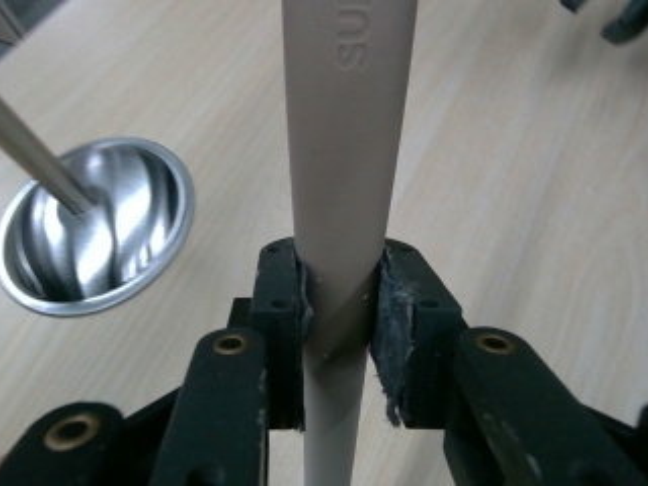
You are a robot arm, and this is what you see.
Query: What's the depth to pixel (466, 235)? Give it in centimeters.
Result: 28.1cm
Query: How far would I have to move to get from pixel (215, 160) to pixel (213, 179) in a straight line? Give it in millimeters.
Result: 17mm
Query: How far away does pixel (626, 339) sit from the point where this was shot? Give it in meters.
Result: 0.245m
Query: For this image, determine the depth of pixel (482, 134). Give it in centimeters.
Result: 31.9cm
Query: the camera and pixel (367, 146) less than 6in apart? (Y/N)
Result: Y
